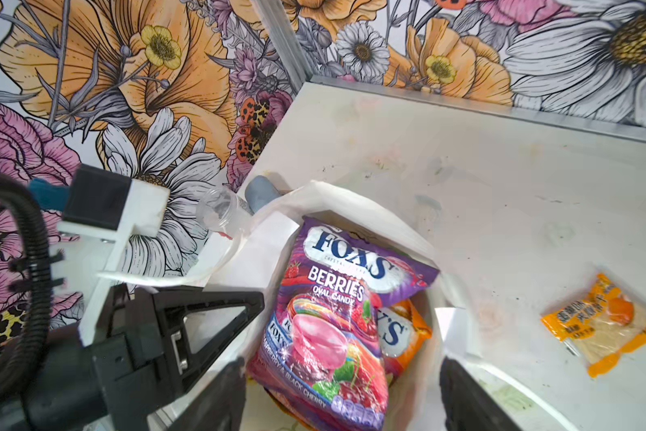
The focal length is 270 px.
Q1. Counting pixel columns from the left edge, does the small orange packet at (605, 324) sit in a lower-numbered column than the purple berry-candy packet at (330, 324)?
A1. No

Q2. Mirror the photo across its vertical centre line. From the purple berry-candy packet at (330, 324), which way is the small orange packet at (605, 324) now, right or left?
A2. Left

Q3. Suppose a leash fixed at the camera lets a toy go as far as the small orange packet at (605, 324) at most. Could the toy get to the purple berry-candy packet at (330, 324)?
A3. Yes

